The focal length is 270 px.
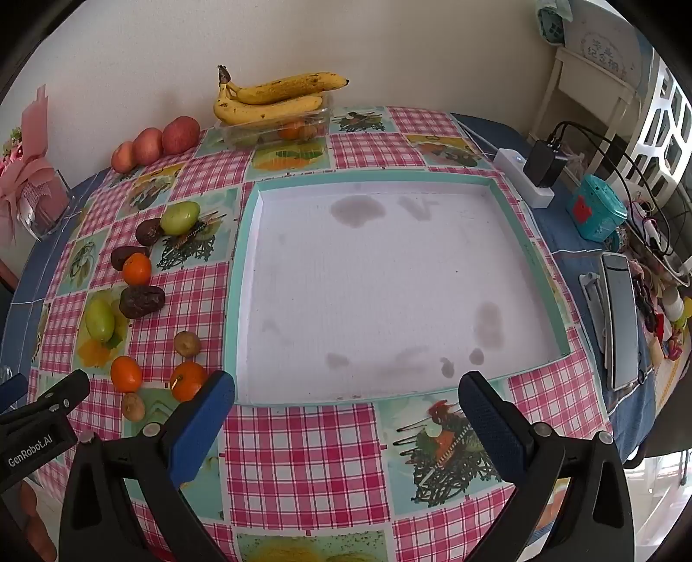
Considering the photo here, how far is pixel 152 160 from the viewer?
13.52 inches

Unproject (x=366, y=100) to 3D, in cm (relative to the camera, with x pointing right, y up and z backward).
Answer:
(4.1, 36.8, -39.8)

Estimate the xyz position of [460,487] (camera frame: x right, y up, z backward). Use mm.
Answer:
(84, -138, -142)

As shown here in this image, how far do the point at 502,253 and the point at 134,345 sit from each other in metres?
0.38

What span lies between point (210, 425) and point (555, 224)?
409mm

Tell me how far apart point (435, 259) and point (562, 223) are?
237 mm

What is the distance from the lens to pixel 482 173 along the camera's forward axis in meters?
0.29

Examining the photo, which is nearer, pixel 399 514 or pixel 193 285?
pixel 399 514

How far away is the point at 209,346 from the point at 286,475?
12.0 centimetres

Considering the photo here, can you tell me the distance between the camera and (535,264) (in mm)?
208

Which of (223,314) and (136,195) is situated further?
(136,195)

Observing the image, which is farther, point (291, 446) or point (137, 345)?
point (137, 345)

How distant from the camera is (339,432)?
0.555 ft

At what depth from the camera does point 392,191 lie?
0.894 feet

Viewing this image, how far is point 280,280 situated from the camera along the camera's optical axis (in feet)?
0.73

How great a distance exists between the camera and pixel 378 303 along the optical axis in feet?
0.70

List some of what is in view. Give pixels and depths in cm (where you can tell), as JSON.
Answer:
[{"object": "clear plastic container", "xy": [277, 128]}, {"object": "shallow white tray", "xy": [381, 285], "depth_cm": 22.1}, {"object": "power strip", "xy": [526, 182], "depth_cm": 27.8}, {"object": "teal basket", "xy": [599, 212]}, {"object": "table", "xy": [303, 467], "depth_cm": 15.6}]

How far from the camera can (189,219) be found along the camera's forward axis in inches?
9.67
